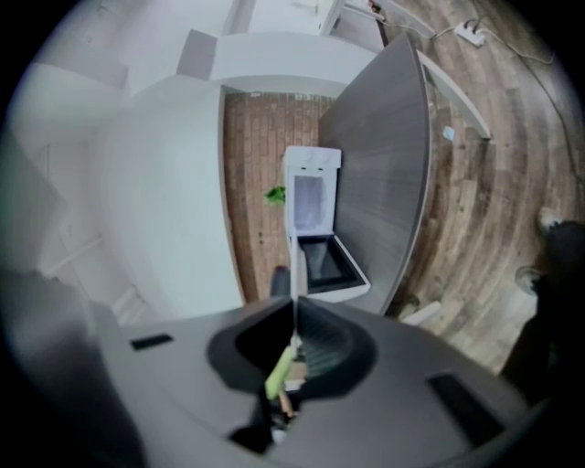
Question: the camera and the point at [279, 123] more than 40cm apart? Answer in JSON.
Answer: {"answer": true}

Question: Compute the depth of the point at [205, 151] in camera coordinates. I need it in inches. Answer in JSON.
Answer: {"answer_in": 26.8}

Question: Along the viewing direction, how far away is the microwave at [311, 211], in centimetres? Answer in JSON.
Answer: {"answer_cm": 91.6}

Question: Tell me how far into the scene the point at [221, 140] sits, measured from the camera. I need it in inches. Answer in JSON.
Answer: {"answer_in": 28.6}

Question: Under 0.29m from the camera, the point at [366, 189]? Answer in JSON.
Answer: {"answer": false}

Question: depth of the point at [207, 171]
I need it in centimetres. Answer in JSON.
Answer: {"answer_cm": 72.6}

